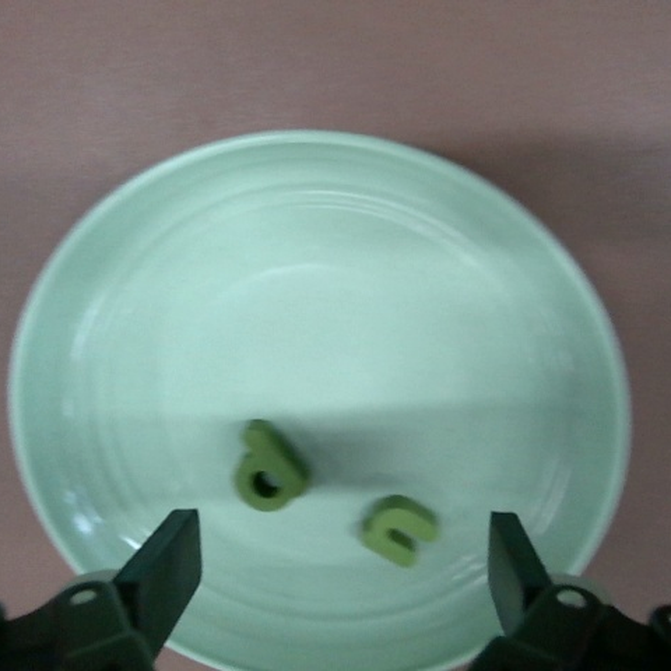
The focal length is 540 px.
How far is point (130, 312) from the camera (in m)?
0.185
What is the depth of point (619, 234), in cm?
18.0
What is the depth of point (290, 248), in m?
0.180
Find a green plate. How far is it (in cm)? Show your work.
Location: (337, 287)
Endpoints: (10, 401), (626, 401)
Size in pixels = 626 − 10 = 616 px
True size ≈ 19.5 cm
Distance from the camera = focal length × true size ÷ size in pixels = 540 × 19.5 ÷ 616 = 17.1 cm
